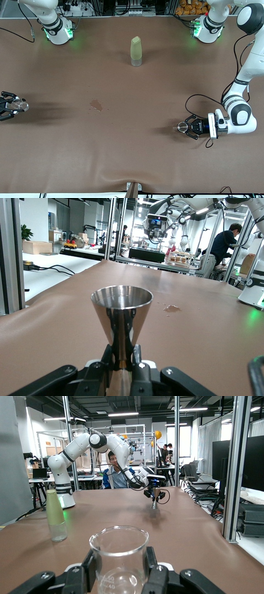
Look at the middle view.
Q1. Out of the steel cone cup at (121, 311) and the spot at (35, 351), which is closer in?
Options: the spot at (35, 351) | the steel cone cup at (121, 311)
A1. the steel cone cup at (121, 311)

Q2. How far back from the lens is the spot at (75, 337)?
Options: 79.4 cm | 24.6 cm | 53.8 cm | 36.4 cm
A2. 36.4 cm

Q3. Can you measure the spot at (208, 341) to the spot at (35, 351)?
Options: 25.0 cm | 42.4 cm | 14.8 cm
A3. 42.4 cm

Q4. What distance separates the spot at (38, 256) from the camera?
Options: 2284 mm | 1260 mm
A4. 1260 mm

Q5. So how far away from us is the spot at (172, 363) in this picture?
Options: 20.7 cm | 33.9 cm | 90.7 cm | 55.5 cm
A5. 33.9 cm

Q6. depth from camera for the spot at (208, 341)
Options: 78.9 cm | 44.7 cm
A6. 44.7 cm

